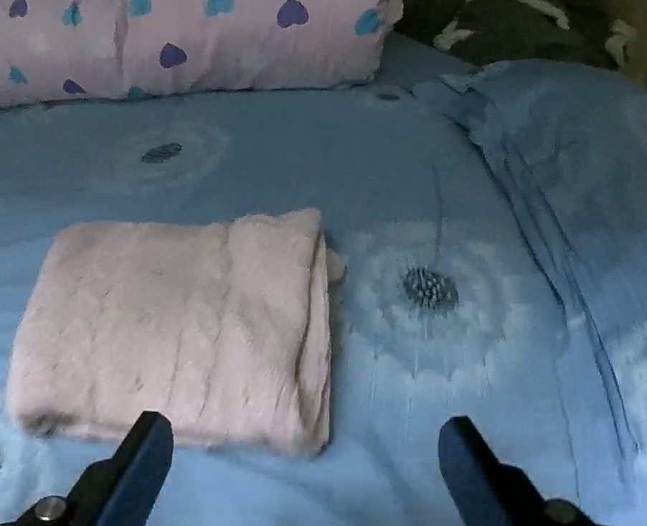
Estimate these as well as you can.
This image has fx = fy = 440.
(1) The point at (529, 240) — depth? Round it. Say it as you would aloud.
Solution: forty centimetres
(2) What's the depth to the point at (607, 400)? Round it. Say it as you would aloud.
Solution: twenty-seven centimetres
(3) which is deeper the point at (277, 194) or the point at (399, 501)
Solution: the point at (277, 194)
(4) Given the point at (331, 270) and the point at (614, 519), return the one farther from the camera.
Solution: the point at (331, 270)
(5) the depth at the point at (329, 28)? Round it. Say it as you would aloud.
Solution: fifty-three centimetres
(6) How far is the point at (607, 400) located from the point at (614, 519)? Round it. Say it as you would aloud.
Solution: nine centimetres
